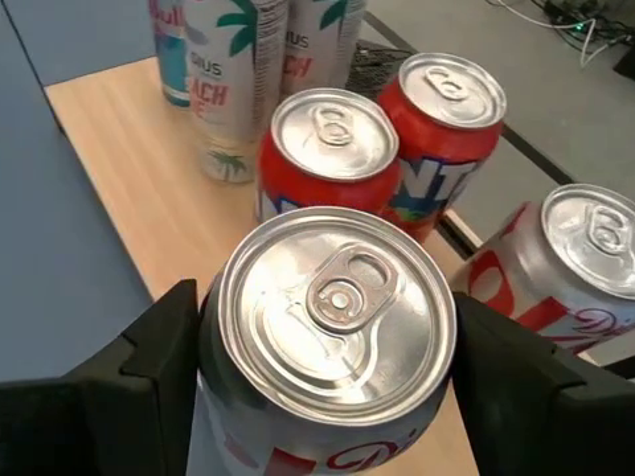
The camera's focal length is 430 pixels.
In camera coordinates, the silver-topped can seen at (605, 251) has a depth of 6.8 inches.
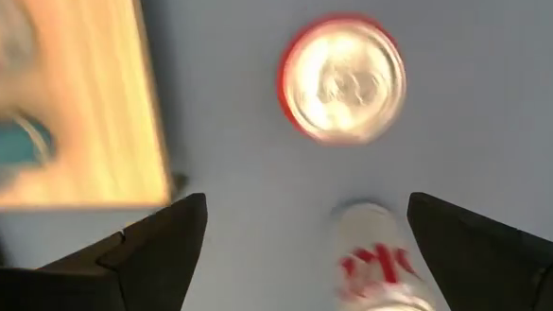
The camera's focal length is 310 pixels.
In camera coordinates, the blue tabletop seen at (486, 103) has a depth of 9.8 inches.
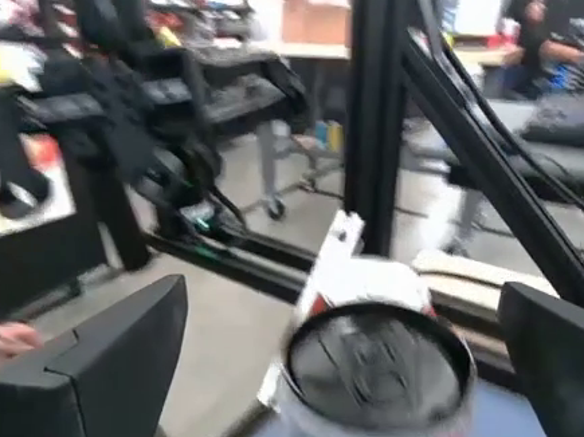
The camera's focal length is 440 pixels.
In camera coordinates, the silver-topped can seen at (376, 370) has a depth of 4.7 inches.
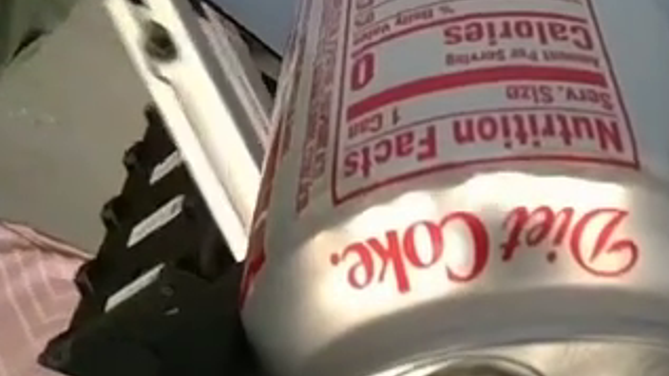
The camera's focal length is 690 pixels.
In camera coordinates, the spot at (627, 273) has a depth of 2.6 inches.
